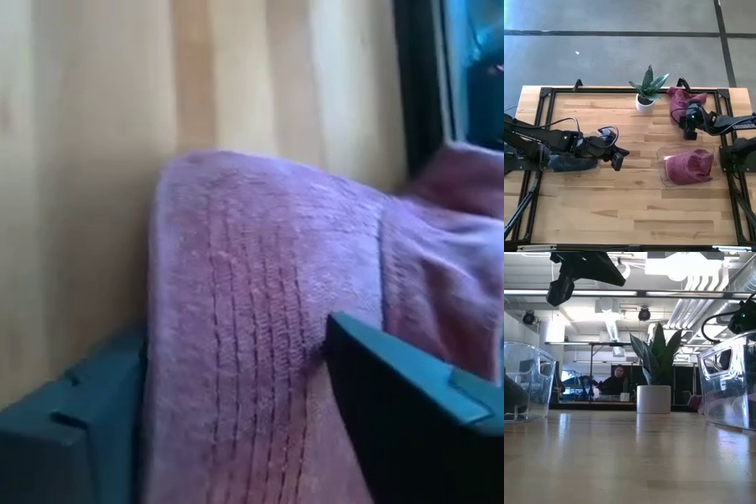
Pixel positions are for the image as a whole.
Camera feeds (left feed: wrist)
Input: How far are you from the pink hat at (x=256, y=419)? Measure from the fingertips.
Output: The pink hat at (x=256, y=419) lies roughly 20 millimetres from the fingertips.
